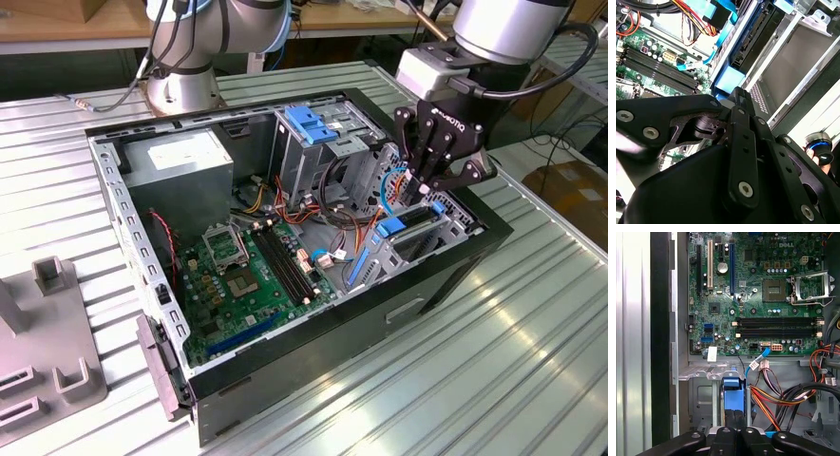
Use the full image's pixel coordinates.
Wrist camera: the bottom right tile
Between the surface at (834, 429) and the surface at (794, 299), what's the distance?
23.1 centimetres.
How far apart are the surface at (658, 268) and the surface at (707, 259) in real space, point to point?
17.2 centimetres.
What depth does the camera see the surface at (678, 431) at?
19.1 centimetres.
